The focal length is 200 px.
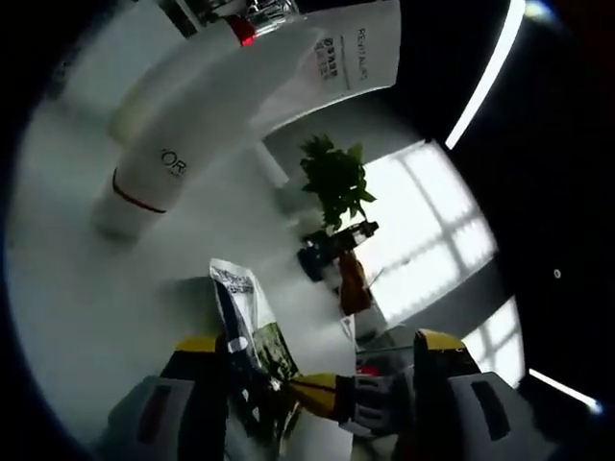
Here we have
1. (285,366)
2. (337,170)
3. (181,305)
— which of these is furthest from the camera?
(337,170)

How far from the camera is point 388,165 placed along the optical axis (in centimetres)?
216.7

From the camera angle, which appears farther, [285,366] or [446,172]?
[446,172]

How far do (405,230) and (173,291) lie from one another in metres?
2.22

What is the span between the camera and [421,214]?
6.746ft

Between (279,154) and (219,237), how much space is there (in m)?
2.44

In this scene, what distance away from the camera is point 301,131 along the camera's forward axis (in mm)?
2363

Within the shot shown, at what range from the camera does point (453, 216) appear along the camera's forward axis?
1993 mm

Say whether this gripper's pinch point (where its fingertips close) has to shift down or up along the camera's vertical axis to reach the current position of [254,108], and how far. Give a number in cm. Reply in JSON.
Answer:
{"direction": "up", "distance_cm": 11.0}

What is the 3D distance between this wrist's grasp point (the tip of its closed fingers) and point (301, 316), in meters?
0.23

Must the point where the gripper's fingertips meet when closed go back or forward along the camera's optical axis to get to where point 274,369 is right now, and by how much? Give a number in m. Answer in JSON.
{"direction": "forward", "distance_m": 0.042}

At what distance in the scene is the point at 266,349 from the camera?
174 millimetres

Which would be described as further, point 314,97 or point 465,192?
point 465,192

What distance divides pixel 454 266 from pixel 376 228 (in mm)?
1888

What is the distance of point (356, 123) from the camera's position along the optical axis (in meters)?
2.26

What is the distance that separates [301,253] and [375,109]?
8.665 feet

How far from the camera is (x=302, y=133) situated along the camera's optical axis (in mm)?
2356

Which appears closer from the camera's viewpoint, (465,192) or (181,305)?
(181,305)

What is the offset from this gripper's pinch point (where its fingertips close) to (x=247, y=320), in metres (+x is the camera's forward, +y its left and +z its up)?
(0.043, 0.061, -0.020)

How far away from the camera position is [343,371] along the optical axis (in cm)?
37.9

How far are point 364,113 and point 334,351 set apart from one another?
277.0 centimetres

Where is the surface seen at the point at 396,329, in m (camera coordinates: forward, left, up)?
(1.872, -0.816, -0.907)

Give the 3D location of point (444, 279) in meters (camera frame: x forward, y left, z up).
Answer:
(1.923, -1.403, -0.402)

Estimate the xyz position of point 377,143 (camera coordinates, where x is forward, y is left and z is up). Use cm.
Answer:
(218.5, -71.6, 120.3)

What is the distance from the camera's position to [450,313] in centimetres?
184.0

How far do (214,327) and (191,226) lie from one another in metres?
0.10

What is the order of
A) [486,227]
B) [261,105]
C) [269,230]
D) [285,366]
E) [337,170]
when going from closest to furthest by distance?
1. [261,105]
2. [285,366]
3. [269,230]
4. [337,170]
5. [486,227]
